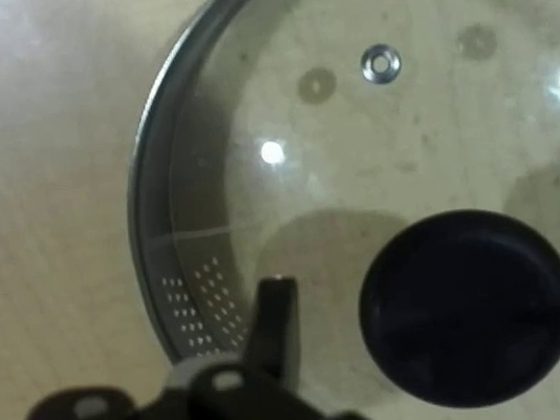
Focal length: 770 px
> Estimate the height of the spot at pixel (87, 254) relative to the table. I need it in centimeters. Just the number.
0.0
